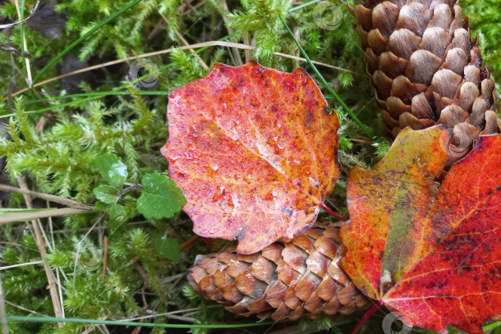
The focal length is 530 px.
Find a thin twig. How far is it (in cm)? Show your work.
Location: (164, 52)
Edges: (5, 97), (351, 71)
Size in pixels = √((351 - 5)² + (97 - 71)²) = 347 px
Physical size ≈ 12.2 cm
Depth = focal length × physical size / size in pixels = 530 × 12.2 / 347 = 18.6 cm
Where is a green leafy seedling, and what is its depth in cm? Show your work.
Location: (159, 197)
Edges: (141, 183), (178, 211)
Size in pixels = √((178 - 141)² + (211 - 183)²) = 46 px
Physical size ≈ 1.5 cm
Depth = focal length × physical size / size in pixels = 530 × 1.5 / 46 = 17.3 cm
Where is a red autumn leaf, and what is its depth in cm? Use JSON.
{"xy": [446, 230], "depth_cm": 15.6}
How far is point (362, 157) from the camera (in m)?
0.190
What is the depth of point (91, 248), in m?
0.185
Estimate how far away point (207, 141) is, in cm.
16.0
